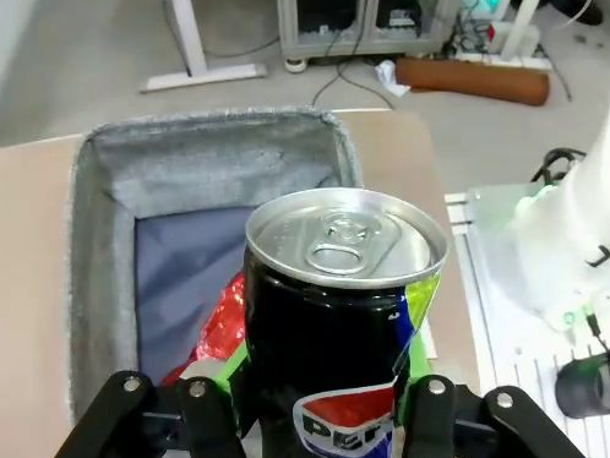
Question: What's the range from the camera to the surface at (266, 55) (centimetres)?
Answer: approx. 164.6cm

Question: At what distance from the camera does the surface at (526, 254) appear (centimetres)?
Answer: approx. 47.7cm

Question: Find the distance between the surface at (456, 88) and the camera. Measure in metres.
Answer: approx. 1.568m

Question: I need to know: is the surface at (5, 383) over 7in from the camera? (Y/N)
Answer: Y

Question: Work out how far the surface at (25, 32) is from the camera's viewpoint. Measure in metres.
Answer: approx. 1.777m

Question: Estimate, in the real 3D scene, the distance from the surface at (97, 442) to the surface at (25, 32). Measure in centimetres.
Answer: approx. 241.3cm

